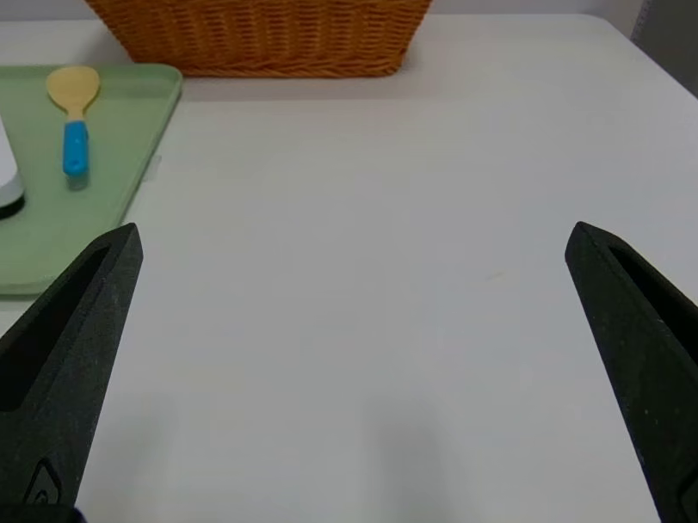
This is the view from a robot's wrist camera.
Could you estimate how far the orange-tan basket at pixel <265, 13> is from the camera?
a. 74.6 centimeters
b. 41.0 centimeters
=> b
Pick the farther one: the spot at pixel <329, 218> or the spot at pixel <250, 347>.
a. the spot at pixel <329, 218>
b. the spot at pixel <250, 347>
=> a
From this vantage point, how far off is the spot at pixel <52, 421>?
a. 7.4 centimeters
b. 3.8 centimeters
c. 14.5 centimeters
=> a
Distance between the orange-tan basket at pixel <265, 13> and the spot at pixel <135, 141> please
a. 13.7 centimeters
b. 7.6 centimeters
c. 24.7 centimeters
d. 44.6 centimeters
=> a
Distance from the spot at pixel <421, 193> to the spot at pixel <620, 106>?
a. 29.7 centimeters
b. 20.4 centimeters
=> b
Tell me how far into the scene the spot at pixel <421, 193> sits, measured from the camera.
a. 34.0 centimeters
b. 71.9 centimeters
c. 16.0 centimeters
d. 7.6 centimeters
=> a
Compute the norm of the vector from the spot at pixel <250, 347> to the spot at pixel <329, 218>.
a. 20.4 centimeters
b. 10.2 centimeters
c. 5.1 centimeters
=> b
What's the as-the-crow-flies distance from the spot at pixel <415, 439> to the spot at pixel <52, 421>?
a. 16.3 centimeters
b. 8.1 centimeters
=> a
